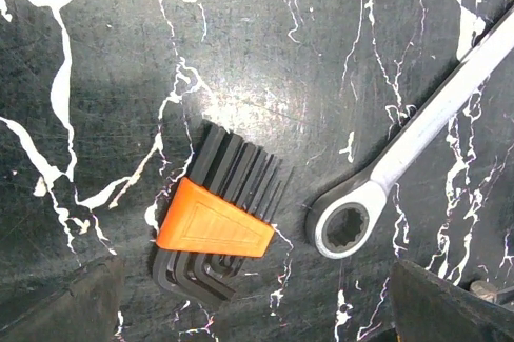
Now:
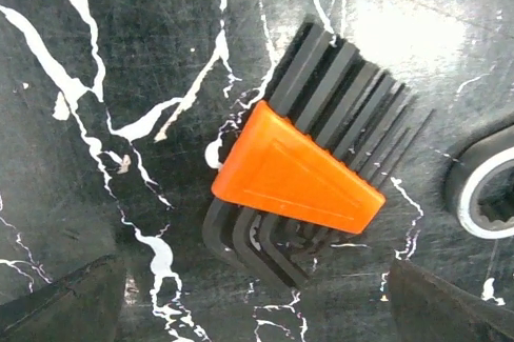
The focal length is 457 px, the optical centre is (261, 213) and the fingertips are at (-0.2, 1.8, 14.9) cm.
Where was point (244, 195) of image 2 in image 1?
[181, 240]
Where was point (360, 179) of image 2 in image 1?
[254, 223]
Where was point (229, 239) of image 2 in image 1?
[172, 274]
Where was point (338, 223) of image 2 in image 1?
[248, 252]
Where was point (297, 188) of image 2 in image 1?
[217, 231]
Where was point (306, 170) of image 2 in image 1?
[221, 218]
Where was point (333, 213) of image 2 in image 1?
[243, 245]
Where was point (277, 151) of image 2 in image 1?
[200, 207]
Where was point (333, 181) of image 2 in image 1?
[240, 223]
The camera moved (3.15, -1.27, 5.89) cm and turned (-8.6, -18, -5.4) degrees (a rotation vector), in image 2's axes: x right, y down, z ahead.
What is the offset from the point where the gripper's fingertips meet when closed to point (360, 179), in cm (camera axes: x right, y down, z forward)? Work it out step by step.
Same point in image 1: (254, 223)
Lens distortion: small
Without the rotation = (254, 223) rotated by (8.6, 18, 5.4) degrees = (405, 159)
Disparity in x = 405 − 360 = 45 px
Pixels from centre = 405 − 261 = 144 px
Depth = (focal length × move right − pixels from centre × move ahead) / disparity = (457 × 3.15 − 144 × 5.89) / 45 = (1439.55 − 848.16) / 45 = 591.39 / 45 = 13.1 cm
Right of the camera = (x − centre x) × depth / focal length = (360 − 261) × 13.1 / 457 = 2.8 cm
Down from the camera = (y − centre y) × depth / focal length = (179 − 213) × 13.1 / 457 = -1.0 cm
From the fingertips = (right, down, depth) − fingertips = (2.8, -1.0, 13.1) − (-0.2, 1.8, 14.9) = (3.0, -2.8, -1.8) cm
Between the fingers? no
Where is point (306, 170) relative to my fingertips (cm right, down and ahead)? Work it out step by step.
Same point in image 1: (221, 218)
Lens distortion: small
Without the rotation = (221, 218) rotated by (8.6, 18, 5.4) degrees = (370, 151)
Disparity in x = 370 − 306 = 64 px
Pixels from centre = 370 − 261 = 109 px
Depth = (focal length × move right − pixels from centre × move ahead) / disparity = (457 × 3.15 − 109 × 5.89) / 64 = (1439.55 − 642.01) / 64 = 797.54 / 64 = 12.5 cm
Right of the camera = (x − centre x) × depth / focal length = (306 − 261) × 12.5 / 457 = 1.2 cm
Down from the camera = (y − centre y) × depth / focal length = (170 − 213) × 12.5 / 457 = -1.2 cm
From the fingertips = (right, down, depth) − fingertips = (1.2, -1.2, 12.5) − (-0.2, 1.8, 14.9) = (1.4, -3.0, -2.4) cm
Between the fingers? no
